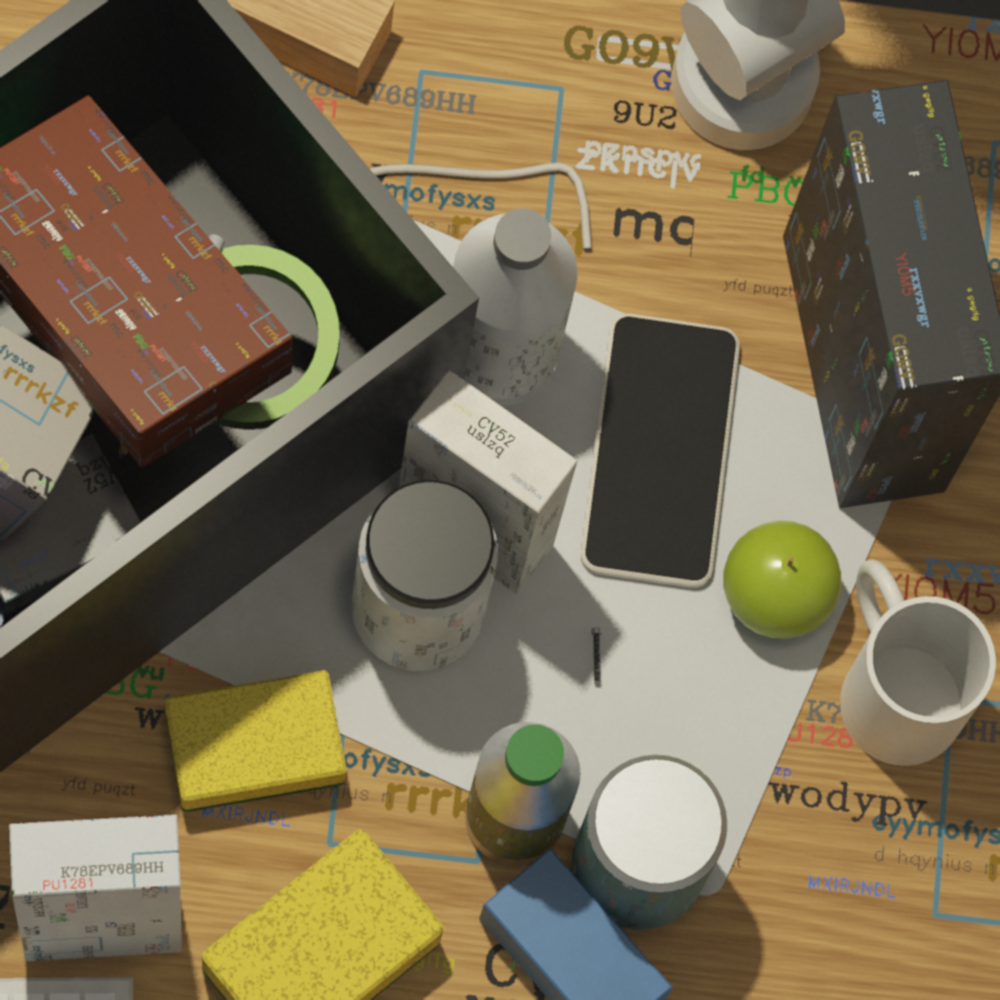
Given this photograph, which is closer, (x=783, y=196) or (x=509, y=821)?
(x=509, y=821)

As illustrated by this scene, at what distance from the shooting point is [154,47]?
2385 mm

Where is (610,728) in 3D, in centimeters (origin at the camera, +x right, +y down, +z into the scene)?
(6.1, 12.7, 240.8)

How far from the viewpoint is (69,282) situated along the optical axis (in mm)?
2239

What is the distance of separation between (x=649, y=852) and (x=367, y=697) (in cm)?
21.2

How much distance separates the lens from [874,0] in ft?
10.922

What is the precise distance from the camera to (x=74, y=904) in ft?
7.261

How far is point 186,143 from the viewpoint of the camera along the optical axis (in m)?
2.488

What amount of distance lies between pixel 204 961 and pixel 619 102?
0.565 meters

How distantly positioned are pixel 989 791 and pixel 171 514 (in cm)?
51.3

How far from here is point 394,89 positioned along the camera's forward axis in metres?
2.511

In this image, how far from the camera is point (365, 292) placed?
237.6 centimetres

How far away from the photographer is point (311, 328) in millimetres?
2460

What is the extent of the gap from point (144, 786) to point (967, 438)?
48.8 centimetres

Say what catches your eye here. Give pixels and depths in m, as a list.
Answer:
- phone (660,451): 2.448 m
- sponge (328,933): 2.325 m

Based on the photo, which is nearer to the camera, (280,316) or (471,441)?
(471,441)

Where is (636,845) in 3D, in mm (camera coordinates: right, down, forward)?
(72, 181, 2277)

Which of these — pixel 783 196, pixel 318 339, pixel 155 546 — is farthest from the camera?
pixel 783 196
